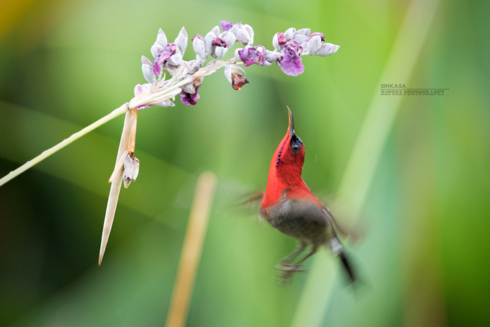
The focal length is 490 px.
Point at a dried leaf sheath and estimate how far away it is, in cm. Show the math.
Position in the image: (117, 175)
Edges: (98, 264), (134, 108)
Apparent span = √((134 − 98)² + (264 − 108)²) = 160 px
Real span ≈ 7.5 cm
Depth = focal length × real span ÷ apparent span = 490 × 7.5 ÷ 160 = 23.0 cm
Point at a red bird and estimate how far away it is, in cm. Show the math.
Position in the image: (297, 207)
Edges: (288, 107), (351, 280)
Apparent span = √((351 − 288)² + (280 − 107)²) = 184 px
Real span ≈ 10.9 cm
Depth = focal length × real span ÷ apparent span = 490 × 10.9 ÷ 184 = 29.0 cm
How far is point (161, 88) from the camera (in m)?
0.233
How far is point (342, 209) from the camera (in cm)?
30.6
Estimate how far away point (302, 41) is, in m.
0.249
